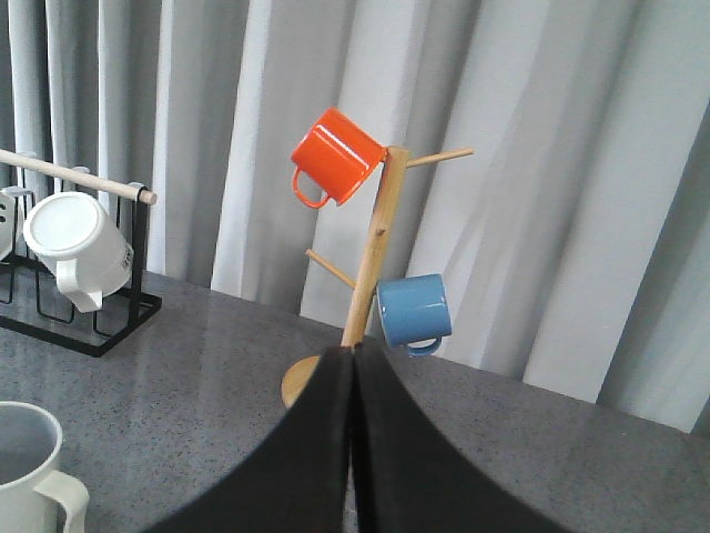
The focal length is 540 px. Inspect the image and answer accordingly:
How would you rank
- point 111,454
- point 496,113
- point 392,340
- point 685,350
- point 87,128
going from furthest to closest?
point 87,128 → point 685,350 → point 496,113 → point 392,340 → point 111,454

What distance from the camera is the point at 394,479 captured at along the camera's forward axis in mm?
66

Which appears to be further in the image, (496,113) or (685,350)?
(685,350)

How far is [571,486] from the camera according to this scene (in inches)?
22.26

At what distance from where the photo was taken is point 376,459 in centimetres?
7.1

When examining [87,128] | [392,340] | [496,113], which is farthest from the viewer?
[87,128]

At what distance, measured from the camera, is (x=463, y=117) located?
638mm

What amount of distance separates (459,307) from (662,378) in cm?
26.3

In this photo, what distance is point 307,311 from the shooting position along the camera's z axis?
78.3cm

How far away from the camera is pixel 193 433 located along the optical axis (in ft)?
1.731

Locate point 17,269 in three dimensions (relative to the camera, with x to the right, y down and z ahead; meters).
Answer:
(-0.433, 0.020, 0.716)

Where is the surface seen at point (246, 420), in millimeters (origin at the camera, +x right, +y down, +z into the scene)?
(-107, 170, 561)

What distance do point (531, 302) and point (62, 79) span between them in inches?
26.66

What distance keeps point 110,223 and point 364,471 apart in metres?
0.552

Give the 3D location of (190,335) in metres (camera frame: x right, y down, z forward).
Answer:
(-0.198, 0.101, 0.675)

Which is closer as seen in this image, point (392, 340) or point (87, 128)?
point (392, 340)

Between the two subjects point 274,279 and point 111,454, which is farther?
point 274,279

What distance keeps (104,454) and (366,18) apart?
518mm

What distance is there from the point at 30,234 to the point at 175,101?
0.257 m

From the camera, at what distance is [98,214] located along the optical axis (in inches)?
21.62

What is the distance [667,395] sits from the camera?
692 mm

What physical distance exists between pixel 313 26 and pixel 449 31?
0.160 meters

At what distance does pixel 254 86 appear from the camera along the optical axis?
2.161 feet
